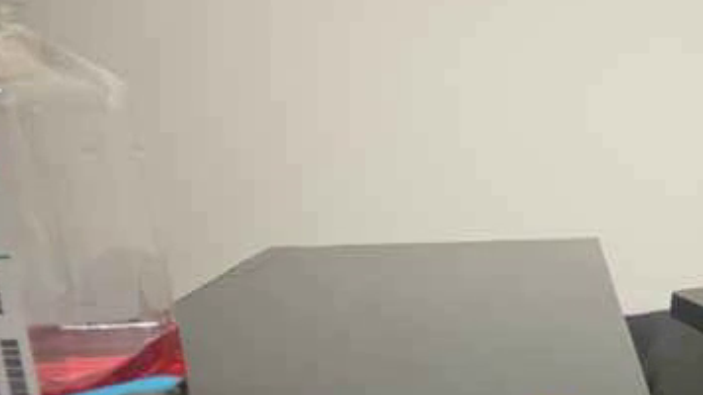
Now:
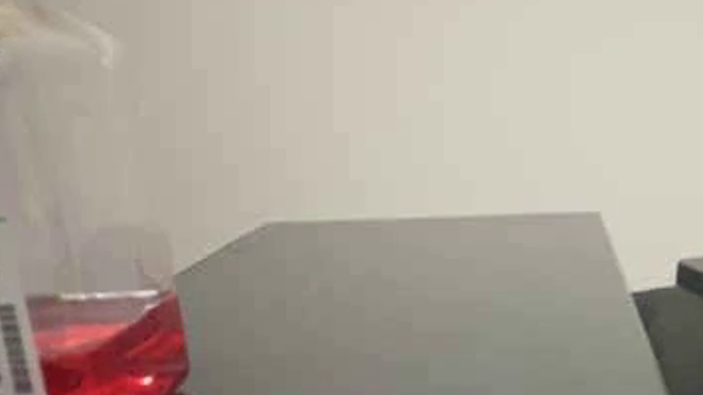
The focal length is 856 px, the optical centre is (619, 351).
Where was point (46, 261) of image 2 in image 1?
[49, 296]
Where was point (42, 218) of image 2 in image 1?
[47, 254]
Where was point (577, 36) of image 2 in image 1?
[578, 63]
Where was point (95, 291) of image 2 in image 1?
[97, 322]
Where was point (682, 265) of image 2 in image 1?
[676, 296]
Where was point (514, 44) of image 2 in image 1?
[515, 71]
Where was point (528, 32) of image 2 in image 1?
[529, 59]
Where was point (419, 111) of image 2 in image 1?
[421, 136]
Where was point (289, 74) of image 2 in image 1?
[293, 99]
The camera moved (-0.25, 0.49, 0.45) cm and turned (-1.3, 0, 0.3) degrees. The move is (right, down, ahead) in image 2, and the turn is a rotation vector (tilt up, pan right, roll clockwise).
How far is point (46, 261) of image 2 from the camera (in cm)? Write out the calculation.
Match in image 1: (49, 296)
Lens distortion: too large to triangulate
Depth ≈ 24.3 cm
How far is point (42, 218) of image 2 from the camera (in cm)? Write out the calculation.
Match in image 1: (47, 254)
Lens distortion: too large to triangulate
Depth ≈ 24.0 cm
